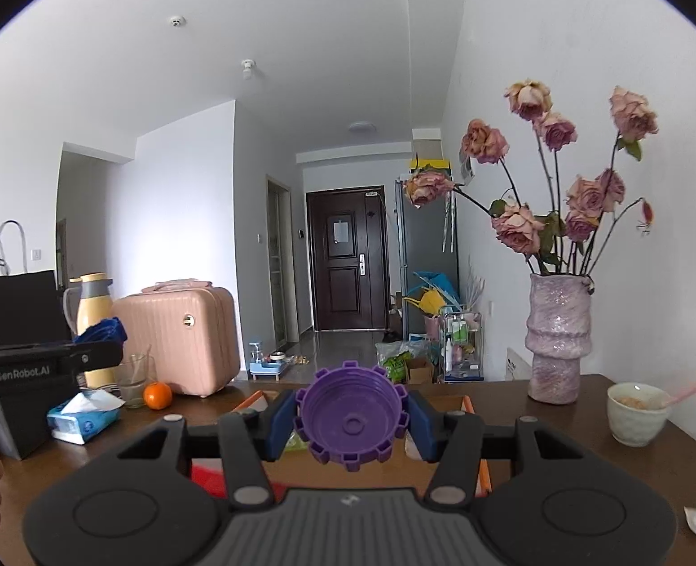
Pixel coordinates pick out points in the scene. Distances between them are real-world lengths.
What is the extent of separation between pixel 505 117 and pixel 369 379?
155.6 cm

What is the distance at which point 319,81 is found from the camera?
2.66 metres

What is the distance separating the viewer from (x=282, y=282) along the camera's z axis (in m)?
4.35

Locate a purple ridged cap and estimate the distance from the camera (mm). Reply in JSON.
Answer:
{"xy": [350, 421], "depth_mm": 131}

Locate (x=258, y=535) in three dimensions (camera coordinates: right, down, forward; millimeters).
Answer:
(-15, 40, 41)

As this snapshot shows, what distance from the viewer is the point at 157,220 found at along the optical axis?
9.847 ft

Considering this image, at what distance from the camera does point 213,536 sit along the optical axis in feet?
0.13

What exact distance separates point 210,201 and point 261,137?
1080 millimetres

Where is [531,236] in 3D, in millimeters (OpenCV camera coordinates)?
(243, -68, 395)

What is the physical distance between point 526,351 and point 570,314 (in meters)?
0.86

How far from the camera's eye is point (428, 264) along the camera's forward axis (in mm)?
3088

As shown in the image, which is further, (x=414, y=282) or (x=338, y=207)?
(x=338, y=207)

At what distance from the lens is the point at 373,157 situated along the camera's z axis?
4667mm

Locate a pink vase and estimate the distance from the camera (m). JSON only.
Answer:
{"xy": [558, 338], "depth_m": 0.494}

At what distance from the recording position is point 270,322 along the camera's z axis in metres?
3.65

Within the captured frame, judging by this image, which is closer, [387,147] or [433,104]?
[433,104]

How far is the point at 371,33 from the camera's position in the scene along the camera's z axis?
1.94 meters

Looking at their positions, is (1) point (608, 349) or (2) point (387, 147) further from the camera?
(2) point (387, 147)

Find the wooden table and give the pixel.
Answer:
(620,461)

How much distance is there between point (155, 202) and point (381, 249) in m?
3.14
